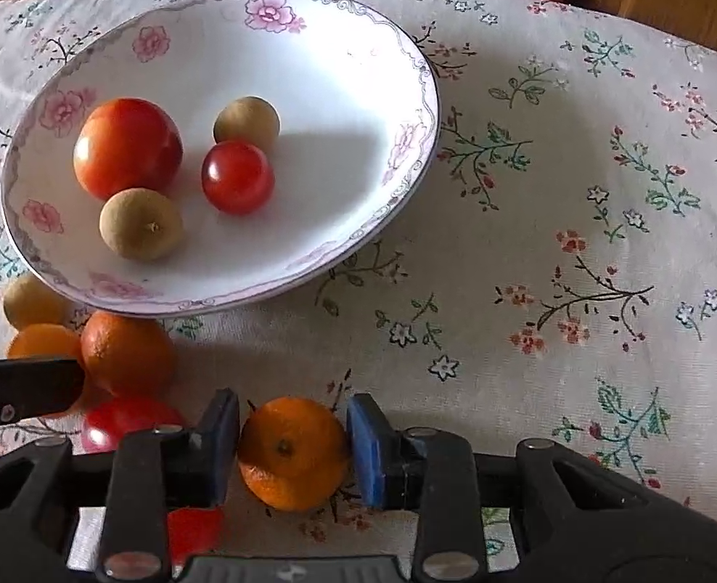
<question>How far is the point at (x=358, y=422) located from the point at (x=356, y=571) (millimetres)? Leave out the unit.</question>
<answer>63</answer>
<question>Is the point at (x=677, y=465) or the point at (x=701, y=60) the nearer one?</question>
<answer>point at (x=677, y=465)</answer>
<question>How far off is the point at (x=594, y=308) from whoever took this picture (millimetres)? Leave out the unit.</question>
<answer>185</answer>
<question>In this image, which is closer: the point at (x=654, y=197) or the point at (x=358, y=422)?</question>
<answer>point at (x=358, y=422)</answer>
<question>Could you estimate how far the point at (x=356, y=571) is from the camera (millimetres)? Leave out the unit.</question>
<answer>58</answer>
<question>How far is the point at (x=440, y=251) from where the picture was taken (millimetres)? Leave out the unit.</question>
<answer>201</answer>
